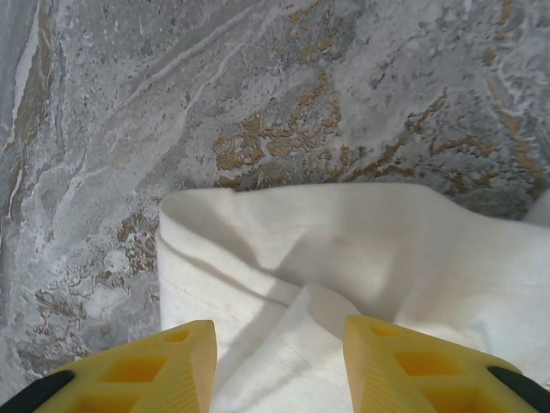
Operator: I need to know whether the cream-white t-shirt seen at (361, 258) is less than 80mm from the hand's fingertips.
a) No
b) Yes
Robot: b
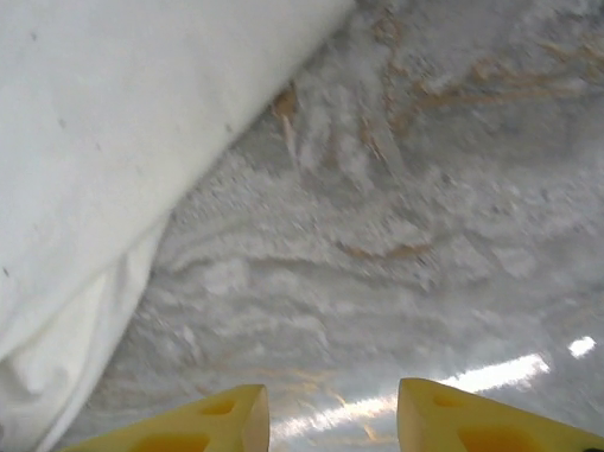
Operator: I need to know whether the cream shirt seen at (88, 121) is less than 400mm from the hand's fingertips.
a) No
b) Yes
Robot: b
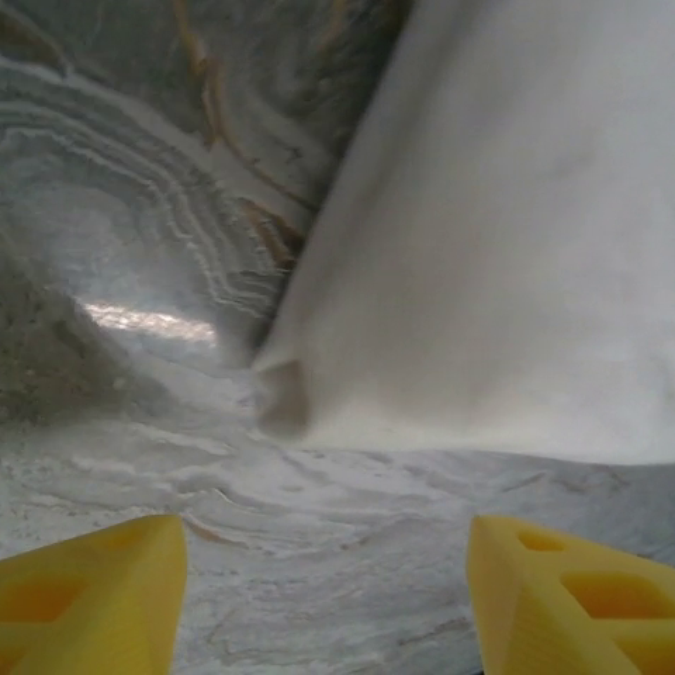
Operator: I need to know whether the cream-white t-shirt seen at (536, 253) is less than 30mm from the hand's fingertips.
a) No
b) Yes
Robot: a
